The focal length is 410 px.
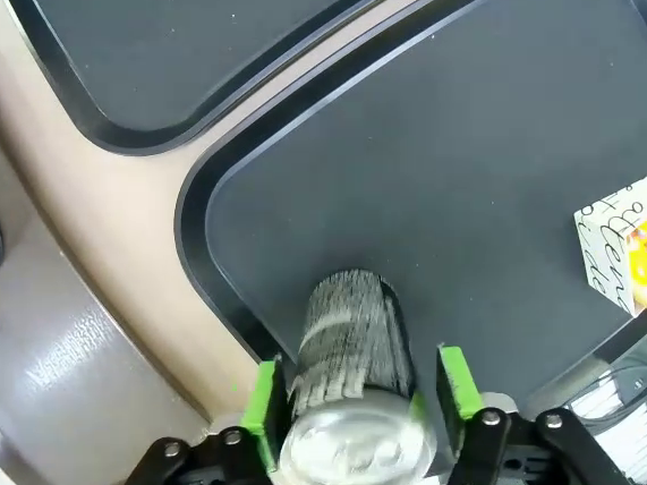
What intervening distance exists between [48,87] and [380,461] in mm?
271

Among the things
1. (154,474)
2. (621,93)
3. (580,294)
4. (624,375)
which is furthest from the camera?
(624,375)

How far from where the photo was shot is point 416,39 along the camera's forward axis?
0.195 metres

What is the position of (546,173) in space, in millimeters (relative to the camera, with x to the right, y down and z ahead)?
(128, -40, 211)

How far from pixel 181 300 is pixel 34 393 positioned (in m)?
0.186

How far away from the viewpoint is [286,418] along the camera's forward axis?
126 millimetres

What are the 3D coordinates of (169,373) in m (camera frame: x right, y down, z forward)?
(-0.104, 0.088, 0.255)

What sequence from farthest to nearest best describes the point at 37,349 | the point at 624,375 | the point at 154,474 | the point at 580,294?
the point at 624,375
the point at 37,349
the point at 580,294
the point at 154,474

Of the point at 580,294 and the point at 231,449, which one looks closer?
the point at 231,449

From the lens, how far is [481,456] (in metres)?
0.079

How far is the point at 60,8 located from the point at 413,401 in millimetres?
287

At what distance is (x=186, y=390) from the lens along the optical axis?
258 millimetres

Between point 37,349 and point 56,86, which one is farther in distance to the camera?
point 37,349

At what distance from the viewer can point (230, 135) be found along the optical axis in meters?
0.206

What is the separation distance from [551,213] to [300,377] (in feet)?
0.574

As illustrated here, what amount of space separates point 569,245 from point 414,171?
4.32 inches

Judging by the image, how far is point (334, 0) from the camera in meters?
0.191

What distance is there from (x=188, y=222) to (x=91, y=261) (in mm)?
79

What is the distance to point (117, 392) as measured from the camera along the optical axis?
0.859 feet

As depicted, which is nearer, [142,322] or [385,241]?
[385,241]

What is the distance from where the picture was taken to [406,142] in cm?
21.0

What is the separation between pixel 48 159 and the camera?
0.720 feet

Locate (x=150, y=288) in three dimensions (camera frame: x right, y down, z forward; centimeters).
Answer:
(-10.8, 2.8, 24.0)
